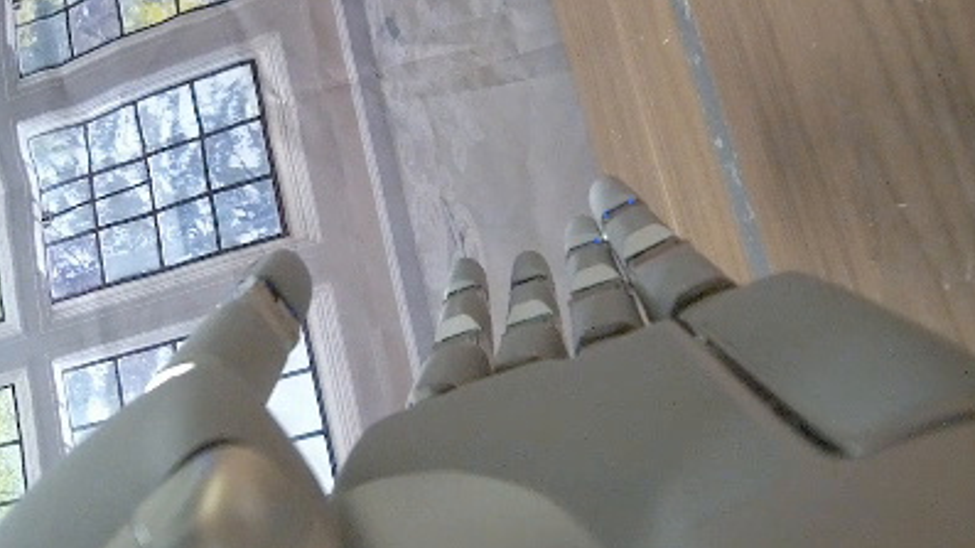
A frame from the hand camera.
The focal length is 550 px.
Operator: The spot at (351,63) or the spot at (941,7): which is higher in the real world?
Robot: spot at (351,63)
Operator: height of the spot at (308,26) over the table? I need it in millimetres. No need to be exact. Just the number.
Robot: 234
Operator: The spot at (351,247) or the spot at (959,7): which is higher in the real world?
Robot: spot at (351,247)
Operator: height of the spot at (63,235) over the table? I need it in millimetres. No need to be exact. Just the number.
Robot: 541
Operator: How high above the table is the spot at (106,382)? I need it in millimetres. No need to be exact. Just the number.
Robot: 520
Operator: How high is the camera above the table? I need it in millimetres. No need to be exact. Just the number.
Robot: 113
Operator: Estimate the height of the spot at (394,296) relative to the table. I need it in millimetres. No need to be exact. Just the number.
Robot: 215
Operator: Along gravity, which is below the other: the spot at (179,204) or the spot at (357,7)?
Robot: spot at (357,7)
